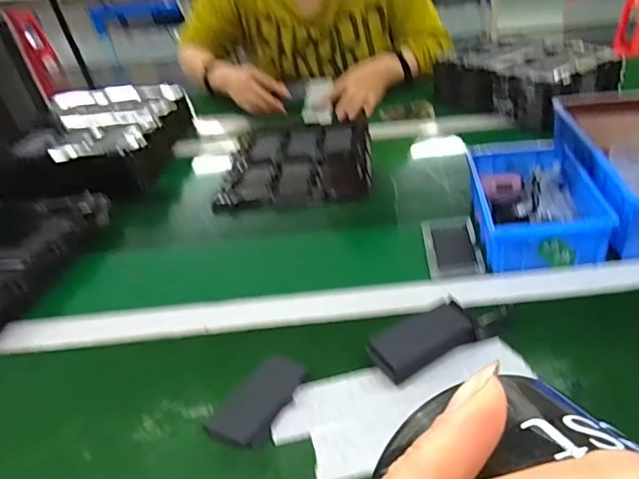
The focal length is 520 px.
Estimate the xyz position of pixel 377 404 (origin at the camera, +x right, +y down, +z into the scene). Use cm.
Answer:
(4.9, 13.8, 42.2)

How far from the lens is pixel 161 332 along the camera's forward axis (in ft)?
1.803

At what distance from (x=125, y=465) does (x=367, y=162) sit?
53.0 centimetres

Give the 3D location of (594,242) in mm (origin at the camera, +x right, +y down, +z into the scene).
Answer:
(286, 2, 499)

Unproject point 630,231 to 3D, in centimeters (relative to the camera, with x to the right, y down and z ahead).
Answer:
(32.6, -1.0, 49.5)

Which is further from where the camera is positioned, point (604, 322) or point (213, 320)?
point (213, 320)

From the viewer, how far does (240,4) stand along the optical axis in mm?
1171

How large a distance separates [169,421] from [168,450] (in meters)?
0.029

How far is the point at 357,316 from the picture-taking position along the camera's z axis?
0.523 m

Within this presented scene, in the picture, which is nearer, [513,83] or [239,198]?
[239,198]

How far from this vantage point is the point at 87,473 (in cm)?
42.9

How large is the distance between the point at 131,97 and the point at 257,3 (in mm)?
330

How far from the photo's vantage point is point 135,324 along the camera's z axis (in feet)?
1.870

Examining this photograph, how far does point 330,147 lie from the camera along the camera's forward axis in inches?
34.16

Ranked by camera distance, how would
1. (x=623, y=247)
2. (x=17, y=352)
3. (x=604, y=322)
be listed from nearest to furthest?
(x=604, y=322), (x=623, y=247), (x=17, y=352)

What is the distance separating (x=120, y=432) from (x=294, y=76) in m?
0.918

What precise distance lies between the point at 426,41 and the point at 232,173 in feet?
1.868

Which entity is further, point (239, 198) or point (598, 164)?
point (239, 198)

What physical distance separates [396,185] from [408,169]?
0.040 metres

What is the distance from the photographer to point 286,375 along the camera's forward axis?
46.5 centimetres

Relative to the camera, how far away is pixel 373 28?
1.171 metres

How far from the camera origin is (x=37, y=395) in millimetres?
507

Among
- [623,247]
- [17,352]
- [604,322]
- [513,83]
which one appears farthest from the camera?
[513,83]
